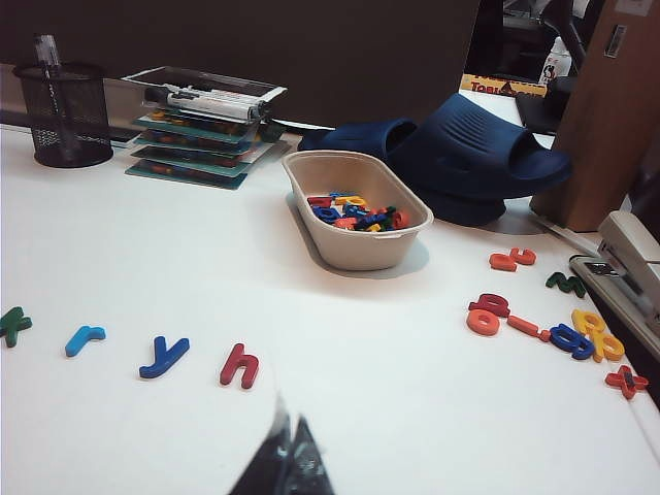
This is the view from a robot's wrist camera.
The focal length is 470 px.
Question: In this photo, does the point at (401, 289) lie less than 95 cm from the point the shot was taken from? Return a boolean.
Answer: true

Question: Depth reading at the stapler at (628, 263)? No need to be exact.
Answer: 40 cm

Question: Of the two, the point at (240, 174) and the point at (553, 325), which one is farther back?
Answer: the point at (240, 174)

